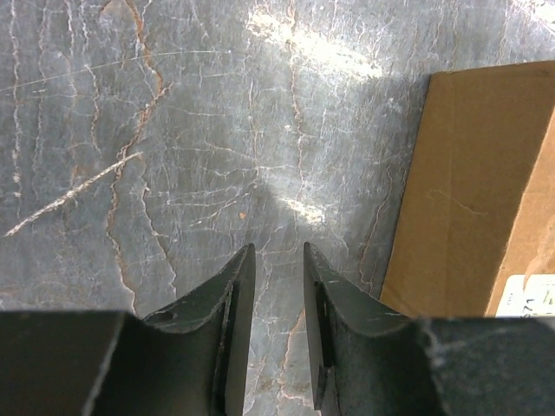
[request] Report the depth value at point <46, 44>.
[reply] about 13.0 cm
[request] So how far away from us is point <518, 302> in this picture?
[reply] about 13.7 cm
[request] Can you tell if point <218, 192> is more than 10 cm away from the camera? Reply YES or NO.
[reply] YES
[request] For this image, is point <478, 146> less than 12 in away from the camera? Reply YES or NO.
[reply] YES
